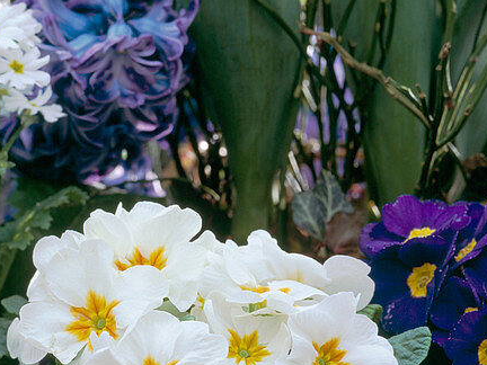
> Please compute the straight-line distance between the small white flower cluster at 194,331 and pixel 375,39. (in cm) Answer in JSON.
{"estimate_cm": 19.2}
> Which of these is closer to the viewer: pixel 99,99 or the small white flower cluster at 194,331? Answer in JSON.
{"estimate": "small white flower cluster at 194,331"}
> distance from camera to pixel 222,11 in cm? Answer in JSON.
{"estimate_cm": 70.9}
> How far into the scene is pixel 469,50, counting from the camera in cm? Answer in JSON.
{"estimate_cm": 75.0}
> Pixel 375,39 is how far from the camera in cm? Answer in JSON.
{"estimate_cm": 72.3}
